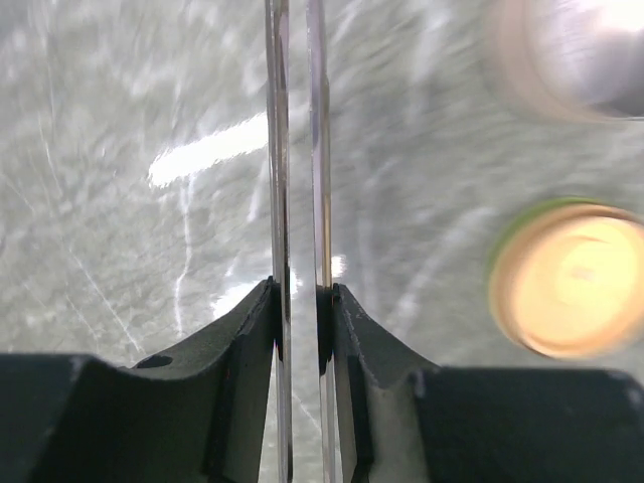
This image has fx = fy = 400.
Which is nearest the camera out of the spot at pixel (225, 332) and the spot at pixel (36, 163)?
The spot at pixel (225, 332)
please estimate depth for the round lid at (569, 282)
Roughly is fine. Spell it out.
Twenty-seven centimetres
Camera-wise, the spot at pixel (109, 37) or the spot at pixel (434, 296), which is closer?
The spot at pixel (109, 37)
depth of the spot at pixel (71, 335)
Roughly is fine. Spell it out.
Twenty-nine centimetres
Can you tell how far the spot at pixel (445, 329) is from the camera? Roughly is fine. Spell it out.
Thirty centimetres
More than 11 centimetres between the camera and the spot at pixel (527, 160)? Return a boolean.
True
